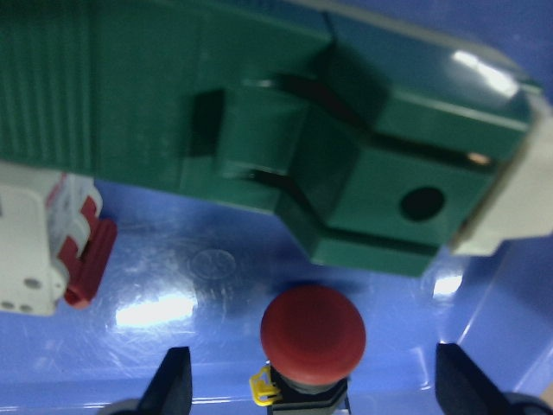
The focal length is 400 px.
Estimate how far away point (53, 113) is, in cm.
7.7
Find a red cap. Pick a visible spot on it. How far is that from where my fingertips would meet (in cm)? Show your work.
Where the fingertips would meet: pixel (309, 352), depth ≈ 16.0 cm
Red cap: pixel (314, 339), depth ≈ 14.0 cm
Ahead = object depth − fingertip depth = 14.0 − 16.0 = -2.0 cm
Right of the fingertips ≈ 0.0 cm
Down from the fingertips ≈ -1.2 cm
Total distance = √(ahead² + right² + down²) = √((-2.0)² + 0.0² + (-1.2)²) = 2.3 cm
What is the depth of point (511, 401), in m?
0.112
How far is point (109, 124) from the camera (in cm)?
7.8
